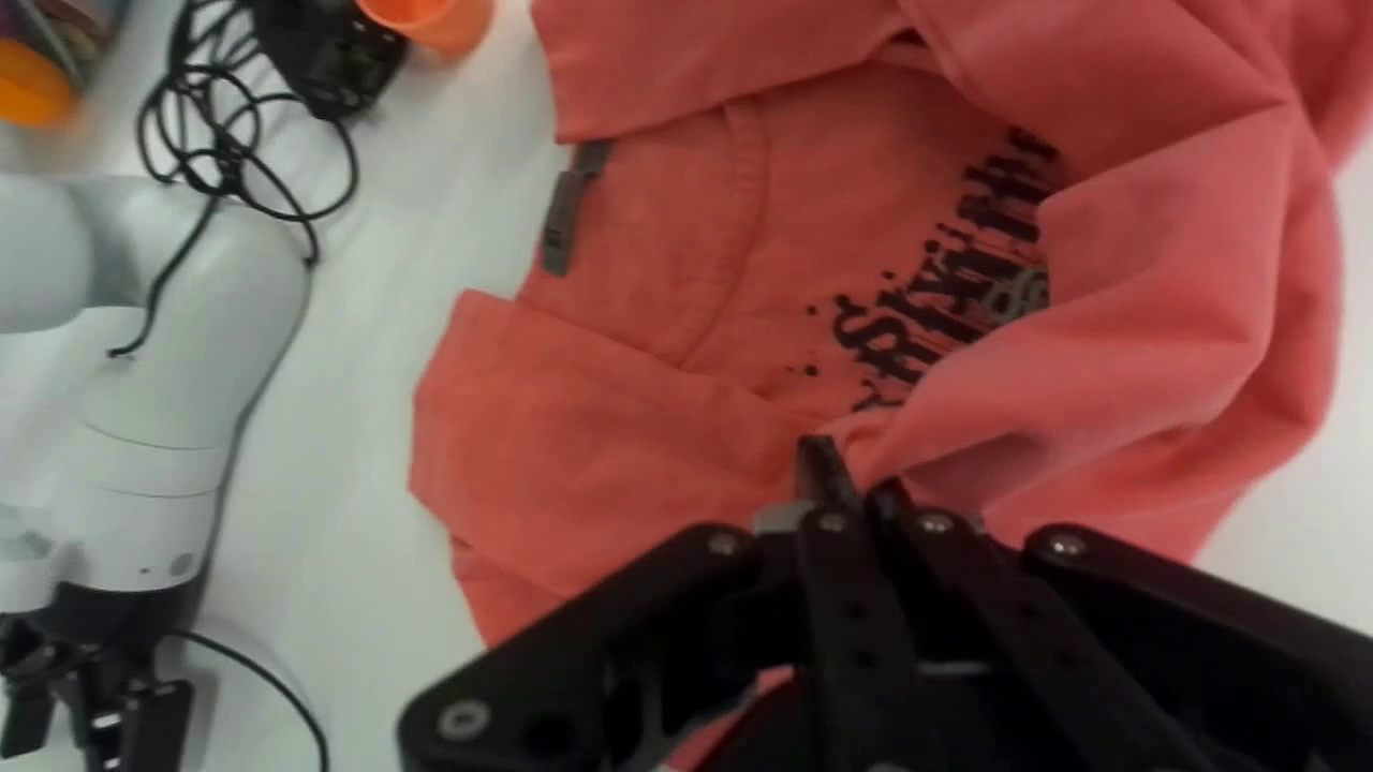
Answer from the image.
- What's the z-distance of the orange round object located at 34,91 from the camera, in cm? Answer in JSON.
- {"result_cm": 49.3}
